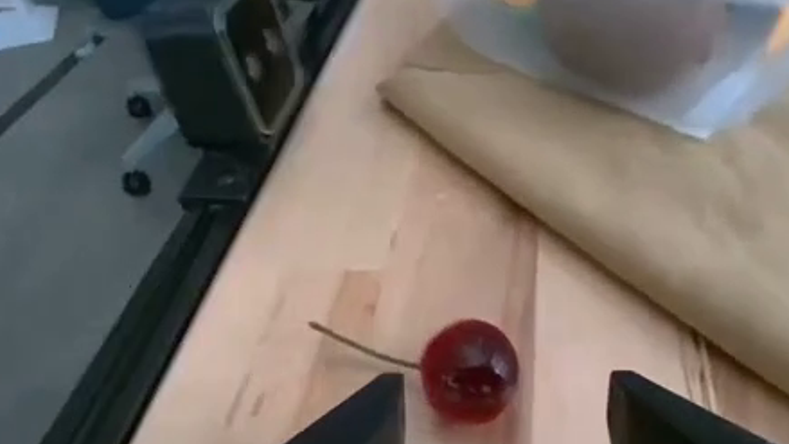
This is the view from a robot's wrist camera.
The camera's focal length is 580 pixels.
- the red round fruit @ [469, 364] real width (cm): 2.2
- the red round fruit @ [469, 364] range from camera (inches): 5.0
